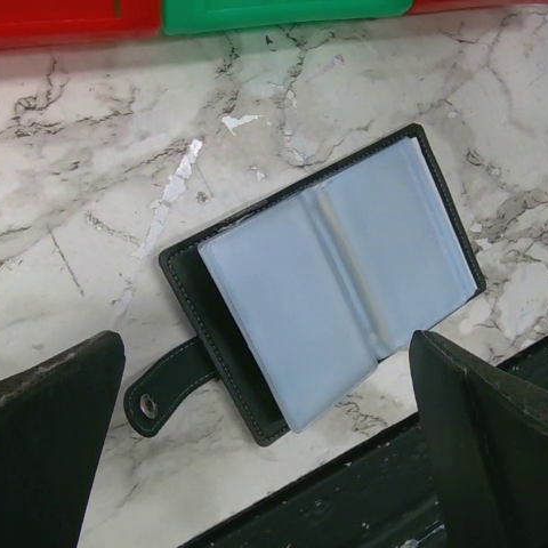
Tell me whether the jaws would still fall short of the black card holder at pixel column 215, row 356 once pushed 60 millimetres along their axis. Write 1 for yes and 0 for no.

0

Do I correct left or right to get aligned with the black card holder at pixel column 215, row 356?

left

